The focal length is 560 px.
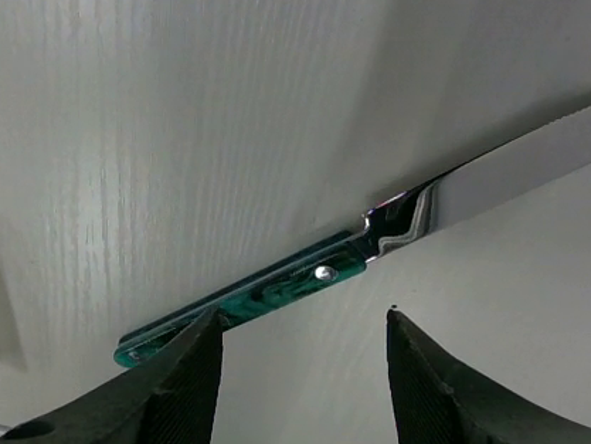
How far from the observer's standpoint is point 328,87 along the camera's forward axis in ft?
0.468

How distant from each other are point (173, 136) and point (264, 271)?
5.7 cm

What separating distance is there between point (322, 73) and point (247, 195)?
0.163 ft

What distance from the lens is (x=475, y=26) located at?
0.126 meters

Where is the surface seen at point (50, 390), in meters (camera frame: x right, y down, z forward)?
(-0.126, 0.086, 0.286)

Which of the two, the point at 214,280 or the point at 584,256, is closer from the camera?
the point at 584,256

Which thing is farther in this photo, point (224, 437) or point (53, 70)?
point (224, 437)

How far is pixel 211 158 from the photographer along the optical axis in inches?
6.47

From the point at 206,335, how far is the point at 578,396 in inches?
7.35

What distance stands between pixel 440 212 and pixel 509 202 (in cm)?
2.1

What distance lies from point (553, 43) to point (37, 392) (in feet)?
0.927

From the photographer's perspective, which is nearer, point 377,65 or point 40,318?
point 377,65

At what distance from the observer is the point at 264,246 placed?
0.618 ft

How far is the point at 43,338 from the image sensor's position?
249 millimetres

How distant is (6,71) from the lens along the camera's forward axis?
0.494 feet

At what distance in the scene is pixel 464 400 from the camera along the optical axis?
0.077 meters

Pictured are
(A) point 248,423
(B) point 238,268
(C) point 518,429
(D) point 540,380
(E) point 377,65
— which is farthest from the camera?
(A) point 248,423

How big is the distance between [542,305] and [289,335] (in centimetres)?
9.4

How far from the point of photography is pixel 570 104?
0.138m

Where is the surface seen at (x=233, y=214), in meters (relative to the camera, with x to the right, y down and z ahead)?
(-0.020, -0.002, 0.181)

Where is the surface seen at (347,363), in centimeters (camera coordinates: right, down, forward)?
(2.2, 5.8, 22.8)

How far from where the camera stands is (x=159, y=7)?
132mm

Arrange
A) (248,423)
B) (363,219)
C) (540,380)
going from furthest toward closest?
1. (248,423)
2. (540,380)
3. (363,219)
